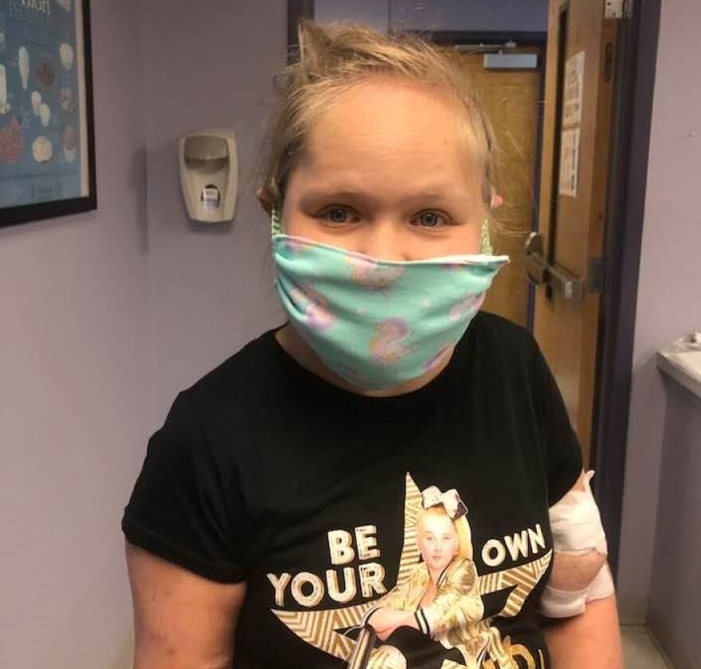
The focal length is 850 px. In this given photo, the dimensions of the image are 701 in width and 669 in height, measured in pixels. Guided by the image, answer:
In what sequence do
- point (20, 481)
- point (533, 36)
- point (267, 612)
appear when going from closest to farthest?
point (267, 612)
point (20, 481)
point (533, 36)

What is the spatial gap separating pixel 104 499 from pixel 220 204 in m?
0.80

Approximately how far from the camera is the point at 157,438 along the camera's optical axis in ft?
2.57

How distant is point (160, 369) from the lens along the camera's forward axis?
2336 millimetres

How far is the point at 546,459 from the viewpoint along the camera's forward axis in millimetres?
915

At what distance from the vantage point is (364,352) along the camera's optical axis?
2.55ft

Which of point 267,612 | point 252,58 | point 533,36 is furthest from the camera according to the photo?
point 533,36

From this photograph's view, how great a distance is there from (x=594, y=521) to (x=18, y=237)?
1.16 m

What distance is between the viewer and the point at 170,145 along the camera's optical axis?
7.27 ft

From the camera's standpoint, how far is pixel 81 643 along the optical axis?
196 cm

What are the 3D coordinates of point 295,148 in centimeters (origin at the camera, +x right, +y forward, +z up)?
(-5, 79, 17)

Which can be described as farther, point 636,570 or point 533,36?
point 533,36

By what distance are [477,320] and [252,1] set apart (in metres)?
1.51

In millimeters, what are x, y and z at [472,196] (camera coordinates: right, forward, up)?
(116, 804, 132)

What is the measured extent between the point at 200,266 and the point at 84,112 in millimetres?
563

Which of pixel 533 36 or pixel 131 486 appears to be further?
pixel 533 36

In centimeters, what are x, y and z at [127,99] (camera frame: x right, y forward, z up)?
(-55, 210, 58)

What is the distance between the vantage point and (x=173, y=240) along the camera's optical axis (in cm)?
227

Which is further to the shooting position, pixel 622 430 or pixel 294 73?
pixel 622 430

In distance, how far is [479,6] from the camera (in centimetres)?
484

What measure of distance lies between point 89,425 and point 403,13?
3.84 feet

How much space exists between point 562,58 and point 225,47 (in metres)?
1.20

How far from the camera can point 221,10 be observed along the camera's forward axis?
84.8 inches
